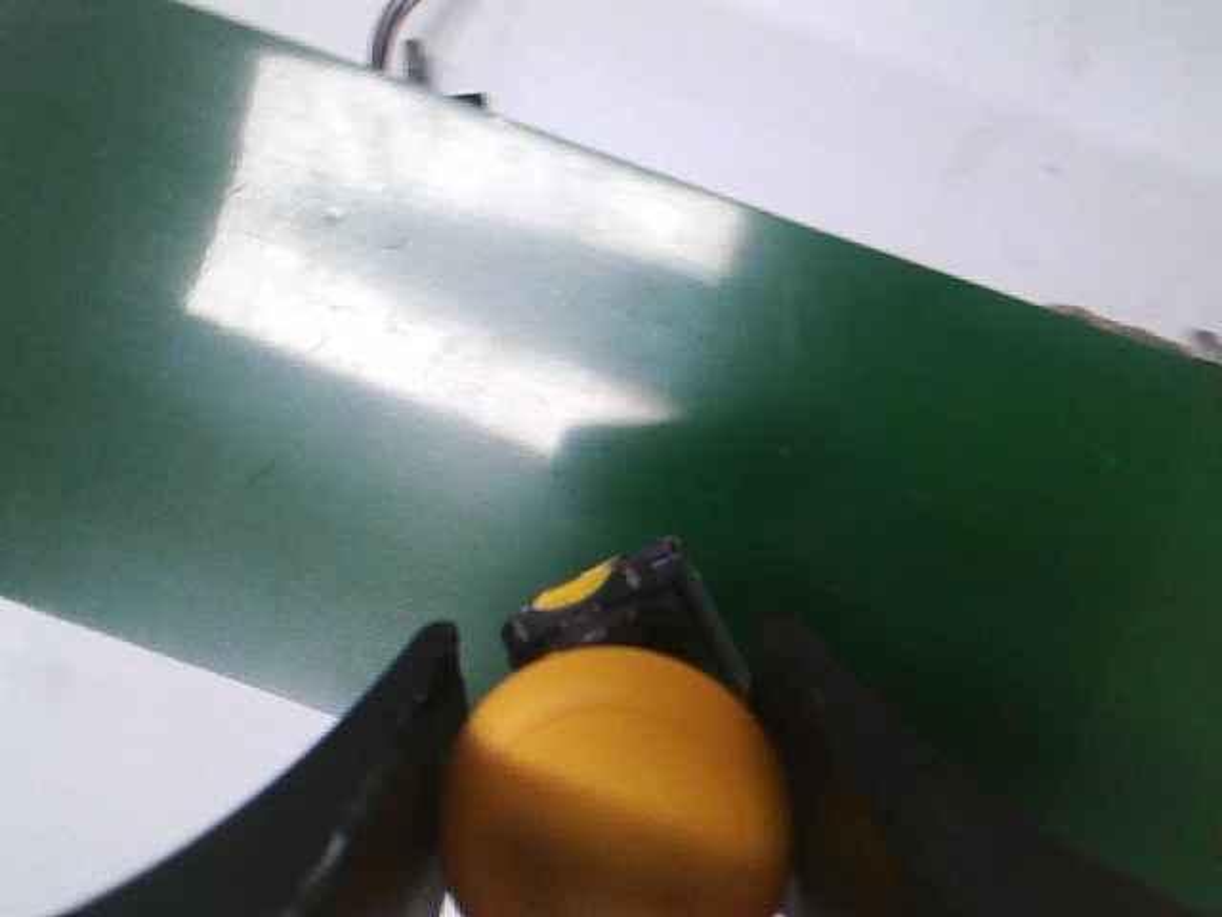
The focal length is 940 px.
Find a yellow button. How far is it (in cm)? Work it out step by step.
Pixel: (617, 784)
Edge pixels: (447, 781), (781, 781)
Size in pixels = 781 - 447 = 334 px
Physical size ≈ 3.3 cm
Distance from the camera = focal length * physical size / size in pixels = 940 * 3.3 / 334 = 9.3 cm
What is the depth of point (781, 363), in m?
0.221
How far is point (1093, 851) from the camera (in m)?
0.220
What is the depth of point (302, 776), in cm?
8.0
